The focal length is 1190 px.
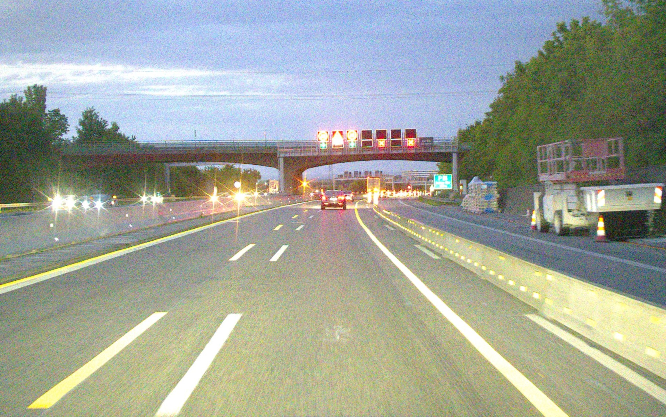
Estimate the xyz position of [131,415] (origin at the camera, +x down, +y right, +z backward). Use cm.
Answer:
(142, -135, -803)

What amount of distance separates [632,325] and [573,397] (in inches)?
78.3

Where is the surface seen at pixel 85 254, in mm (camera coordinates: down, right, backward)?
(1065, -5232, -25376)

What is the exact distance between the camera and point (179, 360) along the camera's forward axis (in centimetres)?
1056

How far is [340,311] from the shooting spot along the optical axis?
14724 mm

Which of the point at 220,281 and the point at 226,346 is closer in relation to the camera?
the point at 226,346

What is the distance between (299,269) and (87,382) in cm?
1297

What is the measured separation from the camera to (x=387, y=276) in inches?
802

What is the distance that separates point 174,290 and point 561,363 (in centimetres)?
834

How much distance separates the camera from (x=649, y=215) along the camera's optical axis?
3302cm

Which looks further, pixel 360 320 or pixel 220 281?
pixel 220 281

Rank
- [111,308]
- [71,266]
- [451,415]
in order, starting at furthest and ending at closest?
[71,266] → [111,308] → [451,415]

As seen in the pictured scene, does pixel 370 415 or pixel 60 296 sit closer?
pixel 370 415

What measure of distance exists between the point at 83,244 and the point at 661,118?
21209 mm

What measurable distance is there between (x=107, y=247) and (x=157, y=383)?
19189mm

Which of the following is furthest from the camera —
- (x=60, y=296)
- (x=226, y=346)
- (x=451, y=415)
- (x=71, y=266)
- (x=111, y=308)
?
(x=71, y=266)

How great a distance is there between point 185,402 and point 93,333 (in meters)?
4.24

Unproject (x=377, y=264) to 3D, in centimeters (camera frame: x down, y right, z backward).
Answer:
(120, 95, -2387)

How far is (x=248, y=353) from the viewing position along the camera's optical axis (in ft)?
35.8

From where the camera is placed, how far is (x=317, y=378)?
952 cm

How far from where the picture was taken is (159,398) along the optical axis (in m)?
8.62

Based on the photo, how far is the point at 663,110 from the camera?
135 ft

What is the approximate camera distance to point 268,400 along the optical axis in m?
8.65
